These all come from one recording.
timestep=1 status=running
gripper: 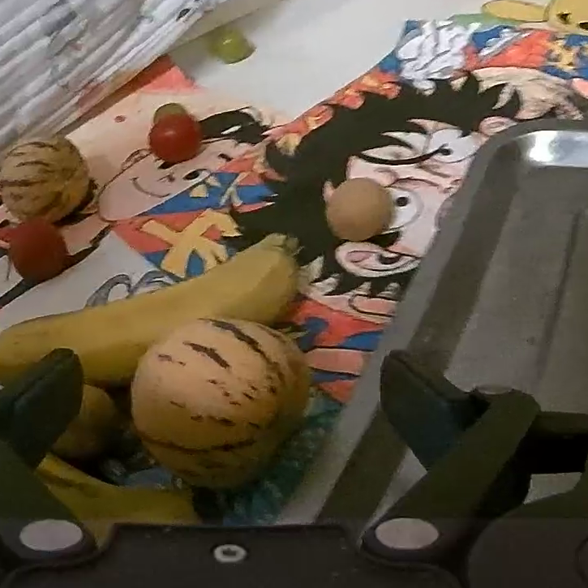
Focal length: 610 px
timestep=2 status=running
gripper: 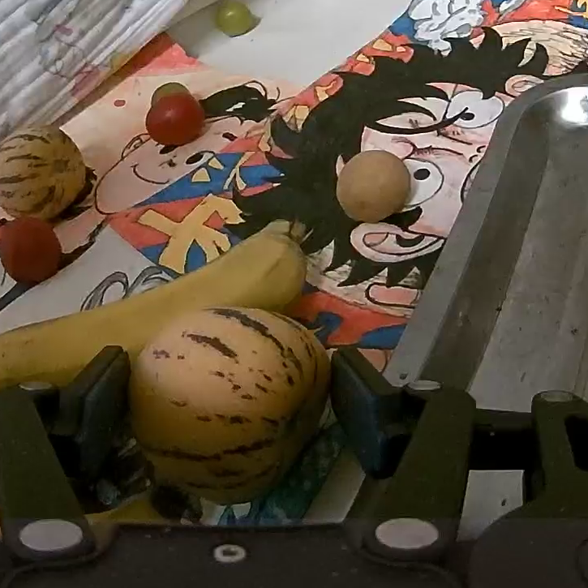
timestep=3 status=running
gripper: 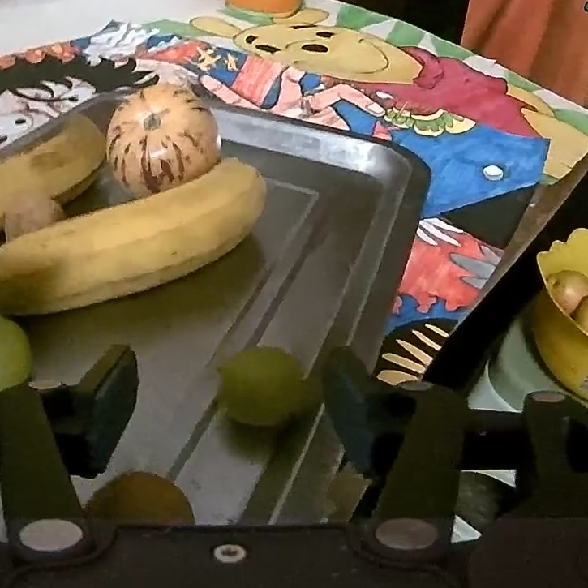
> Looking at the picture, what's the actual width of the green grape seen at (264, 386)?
0.029 metres
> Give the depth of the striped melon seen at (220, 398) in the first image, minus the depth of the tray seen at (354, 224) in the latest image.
-0.120 metres
